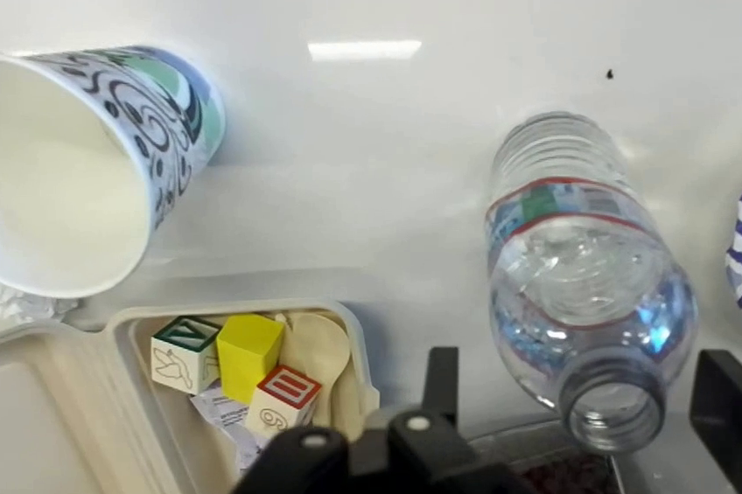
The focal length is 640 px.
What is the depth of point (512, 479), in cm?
9.9
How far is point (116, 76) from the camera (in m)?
0.233
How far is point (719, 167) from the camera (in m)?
0.319
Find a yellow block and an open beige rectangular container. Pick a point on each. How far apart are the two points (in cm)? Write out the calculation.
Yellow block: at (248, 344), depth ≈ 34.7 cm
Open beige rectangular container: at (7, 455), depth ≈ 37.9 cm
Offset in the image plane ≈ 16.7 cm
Depth offset = 37.9 − 34.7 = 3.2 cm
Distance = √(offset in the image plane² + depth offset²) = √(16.7² + 3.2²) = 17.0 cm
